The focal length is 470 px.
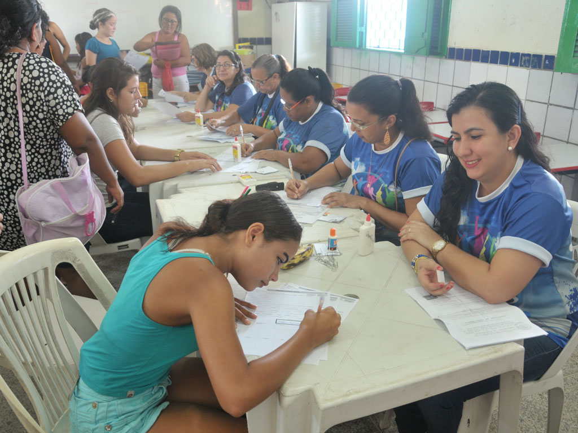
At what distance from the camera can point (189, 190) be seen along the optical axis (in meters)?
2.43

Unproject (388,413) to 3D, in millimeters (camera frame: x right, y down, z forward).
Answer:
(389, 774, 1856)

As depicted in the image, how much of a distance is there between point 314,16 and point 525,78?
339 cm

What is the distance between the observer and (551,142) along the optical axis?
3.29 metres

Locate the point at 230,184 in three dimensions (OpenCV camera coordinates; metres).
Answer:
(-0.31, -0.17, 2.54)

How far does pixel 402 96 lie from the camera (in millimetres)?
2104

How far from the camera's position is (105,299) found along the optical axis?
159cm

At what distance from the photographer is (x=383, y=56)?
5117mm

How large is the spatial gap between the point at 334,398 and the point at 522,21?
3321 mm

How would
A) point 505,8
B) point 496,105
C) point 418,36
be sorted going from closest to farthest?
point 496,105 < point 505,8 < point 418,36

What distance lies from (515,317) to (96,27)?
5.92 metres

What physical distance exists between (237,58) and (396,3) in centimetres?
188

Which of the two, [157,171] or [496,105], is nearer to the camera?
[496,105]

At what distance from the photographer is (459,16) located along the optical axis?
13.0ft

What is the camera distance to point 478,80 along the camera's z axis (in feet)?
12.7

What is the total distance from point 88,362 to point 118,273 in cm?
204

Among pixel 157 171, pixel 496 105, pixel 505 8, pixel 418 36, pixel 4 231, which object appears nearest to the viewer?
pixel 496 105

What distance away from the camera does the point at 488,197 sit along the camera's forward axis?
1.53 meters

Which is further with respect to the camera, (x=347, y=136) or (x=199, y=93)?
(x=199, y=93)

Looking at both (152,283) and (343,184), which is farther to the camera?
(343,184)

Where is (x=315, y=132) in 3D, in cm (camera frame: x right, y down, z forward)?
(16, -51, 286)

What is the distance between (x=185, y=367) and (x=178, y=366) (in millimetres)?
32

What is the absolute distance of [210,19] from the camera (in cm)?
702
